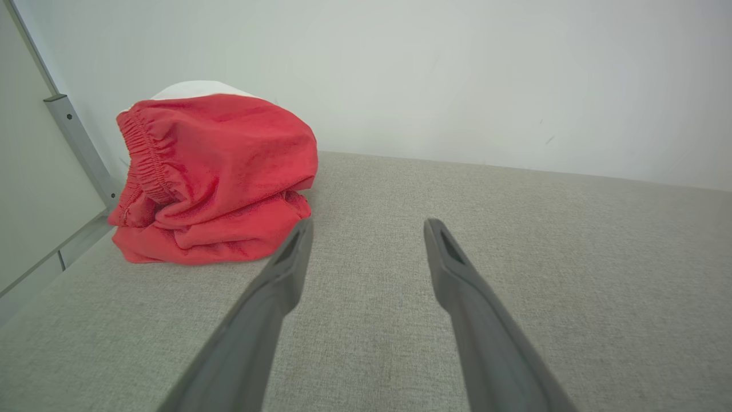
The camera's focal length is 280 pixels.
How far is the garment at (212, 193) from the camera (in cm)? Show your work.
Actual size ≈ 14.7 cm
Edges: (210, 262), (216, 87)
Size in pixels = √((216 − 210)² + (262 − 87)²) = 175 px
Depth = focal length × actual size / size in pixels = 280 × 14.7 / 175 = 23.5 cm
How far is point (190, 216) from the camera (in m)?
0.227
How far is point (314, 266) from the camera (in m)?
0.243
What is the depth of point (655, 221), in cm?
31.3
